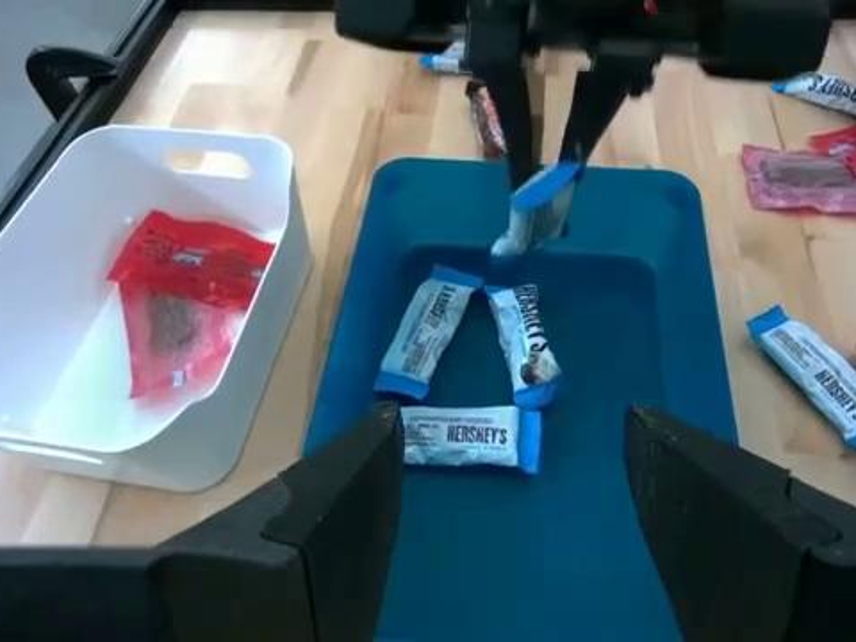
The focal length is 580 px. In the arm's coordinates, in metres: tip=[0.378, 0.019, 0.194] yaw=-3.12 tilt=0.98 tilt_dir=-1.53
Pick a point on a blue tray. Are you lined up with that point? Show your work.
Blue tray: at (519, 560)
Going straight down, the gripper lands at: (500, 615)
Offset right in the picture ≈ 0.011 m
Offset up in the picture ≈ 0.024 m
Picture right, in the arm's axes = (cos(yaw), sin(yaw)) = (cos(-3.12), sin(-3.12)) = (-1.000, -0.022)
Picture up, in the arm's axes = (-sin(yaw), cos(yaw)) = (0.022, -1.000)
Move = offset right × picture right + offset up × picture up = 0.011 × (-1.000, -0.022) + 0.024 × (0.022, -1.000) = (-0.010, -0.024) m
New position = tip + move = (0.378, 0.019) + (-0.010, -0.024) = (0.368, -0.005) m
Distance to move = √((-0.010)² + (-0.024)²) = 0.026 m
Lined up (within 0.02 m)? 0.026 ≥ 0.02, so no
